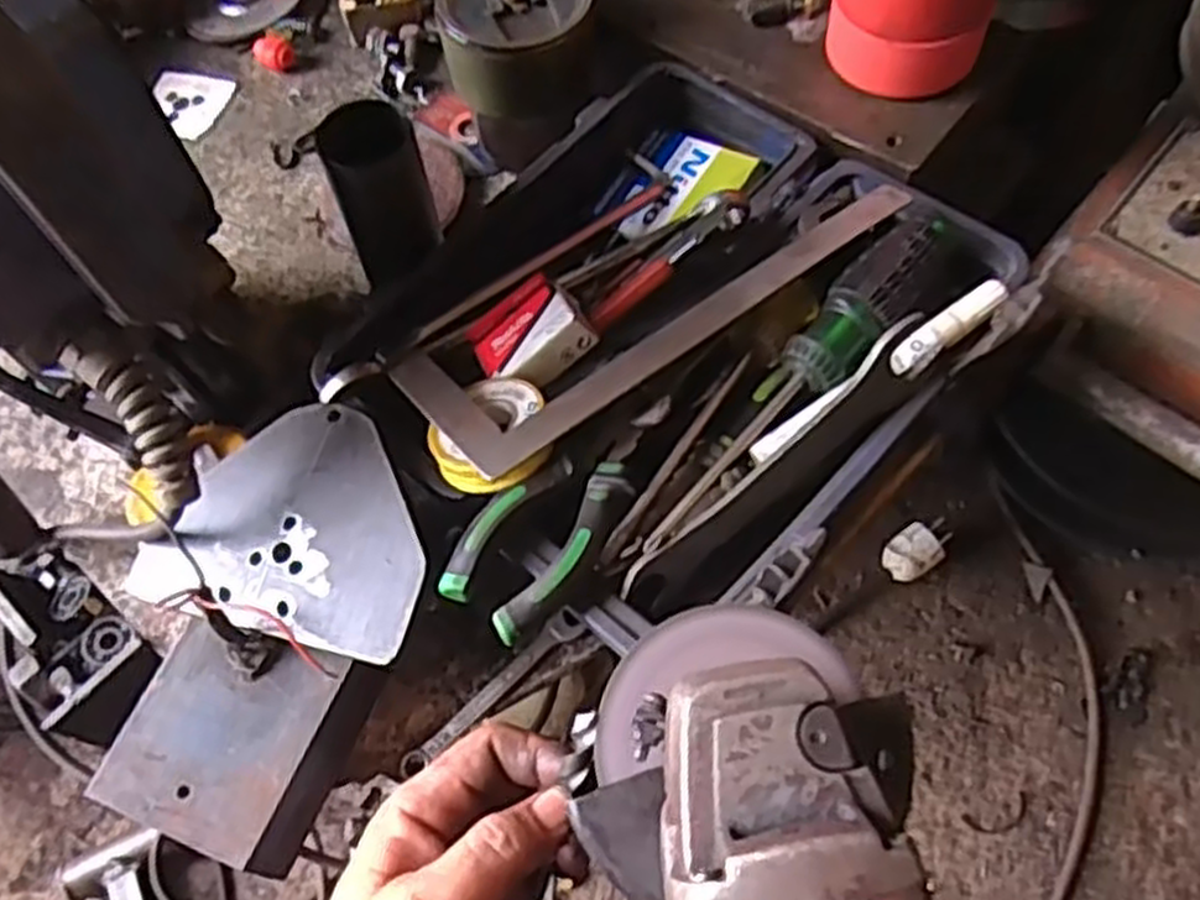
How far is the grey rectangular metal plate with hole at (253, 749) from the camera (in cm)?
43.0
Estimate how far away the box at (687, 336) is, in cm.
46.6
